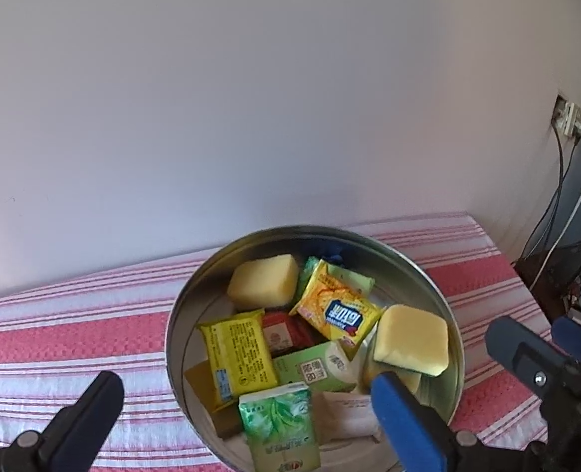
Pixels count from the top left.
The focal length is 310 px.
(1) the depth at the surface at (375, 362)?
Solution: about 25.4 centimeters
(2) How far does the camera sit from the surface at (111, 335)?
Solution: about 26.8 centimeters
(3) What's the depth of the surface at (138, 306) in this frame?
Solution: about 30.2 centimeters
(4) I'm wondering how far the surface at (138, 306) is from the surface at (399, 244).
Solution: about 35.8 centimeters
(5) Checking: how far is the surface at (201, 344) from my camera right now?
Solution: about 24.8 centimeters
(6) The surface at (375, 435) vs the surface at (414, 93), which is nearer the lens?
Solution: the surface at (375, 435)
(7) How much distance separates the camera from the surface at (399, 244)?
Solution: about 42.7 centimeters
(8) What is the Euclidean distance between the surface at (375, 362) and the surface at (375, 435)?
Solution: about 6.8 centimeters
